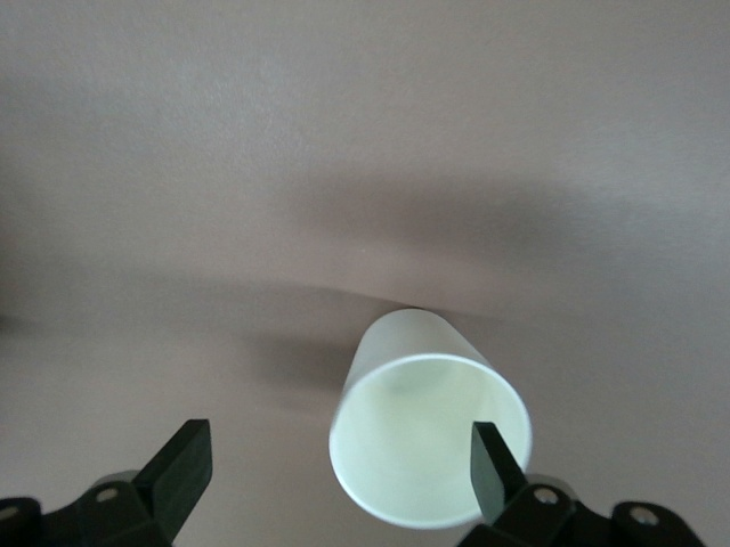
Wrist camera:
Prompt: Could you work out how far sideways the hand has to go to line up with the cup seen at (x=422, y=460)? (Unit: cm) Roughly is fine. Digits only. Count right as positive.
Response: 3

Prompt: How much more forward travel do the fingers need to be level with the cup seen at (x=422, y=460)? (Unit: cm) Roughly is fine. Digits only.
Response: 3

